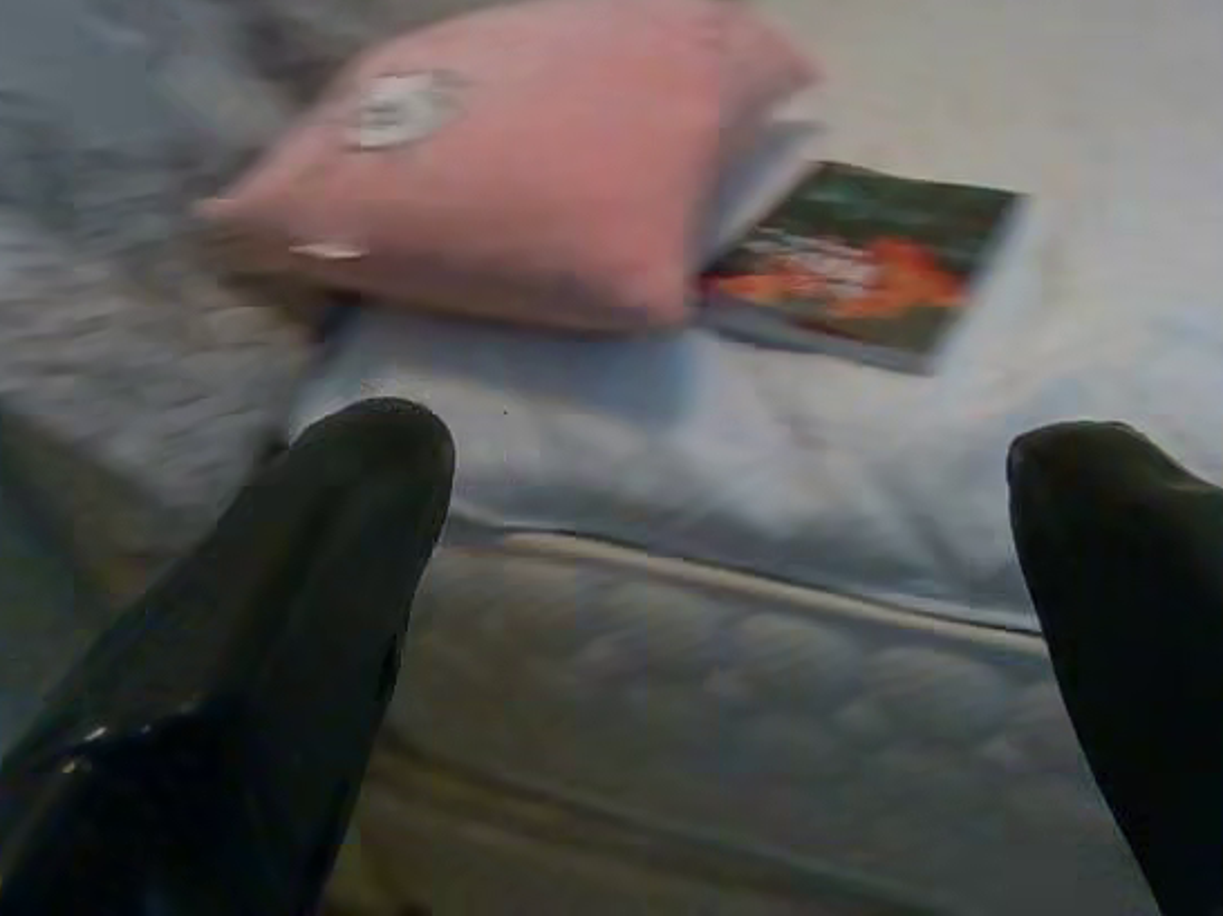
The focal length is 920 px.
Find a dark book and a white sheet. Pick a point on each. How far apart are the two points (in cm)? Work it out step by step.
Dark book: at (867, 263), depth ~ 51.8 cm
White sheet: at (1188, 267), depth ~ 49.2 cm
Offset across the image ~ 16.7 cm
Depth offset = 51.8 - 49.2 = 2.6 cm
Straight-line distance = sqrt(offset across the image**2 + depth offset**2) = sqrt(16.7**2 + 2.6**2) = 16.9 cm
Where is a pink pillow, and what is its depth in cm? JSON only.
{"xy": [518, 148], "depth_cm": 46.6}
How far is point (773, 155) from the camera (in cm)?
70.5
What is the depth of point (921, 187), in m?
0.60
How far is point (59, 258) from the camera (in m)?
0.45
